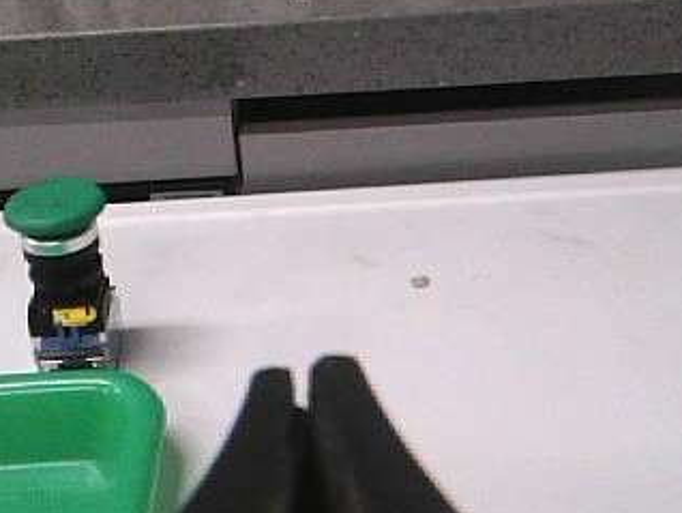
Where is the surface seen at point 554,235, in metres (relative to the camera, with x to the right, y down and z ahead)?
(0.102, -0.011, 0.515)

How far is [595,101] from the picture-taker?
56.2 cm

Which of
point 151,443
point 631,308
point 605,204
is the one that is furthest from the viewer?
point 605,204

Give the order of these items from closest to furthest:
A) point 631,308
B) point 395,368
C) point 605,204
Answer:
point 395,368
point 631,308
point 605,204

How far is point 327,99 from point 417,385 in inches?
7.60

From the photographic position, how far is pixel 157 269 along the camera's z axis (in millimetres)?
500

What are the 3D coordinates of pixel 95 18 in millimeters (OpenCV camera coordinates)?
(-124, -120, 522)

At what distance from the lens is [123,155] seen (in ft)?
1.812

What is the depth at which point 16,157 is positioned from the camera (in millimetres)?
549

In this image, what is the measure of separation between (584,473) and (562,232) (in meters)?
0.162

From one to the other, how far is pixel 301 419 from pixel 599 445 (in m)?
0.312

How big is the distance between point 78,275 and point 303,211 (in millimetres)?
164

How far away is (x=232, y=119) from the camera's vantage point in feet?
1.790

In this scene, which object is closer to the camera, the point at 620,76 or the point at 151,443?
the point at 151,443

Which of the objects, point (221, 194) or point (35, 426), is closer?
point (35, 426)

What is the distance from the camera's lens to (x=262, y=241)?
0.520 metres

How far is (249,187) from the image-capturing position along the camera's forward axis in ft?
1.874

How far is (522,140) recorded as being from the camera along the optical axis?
1.848 feet

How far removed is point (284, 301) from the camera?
0.474 m

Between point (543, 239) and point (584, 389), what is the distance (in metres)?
0.111

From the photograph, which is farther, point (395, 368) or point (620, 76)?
point (620, 76)

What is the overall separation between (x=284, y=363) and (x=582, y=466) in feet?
0.405

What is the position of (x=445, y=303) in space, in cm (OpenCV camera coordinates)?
(4.5, 2.0, 46.9)
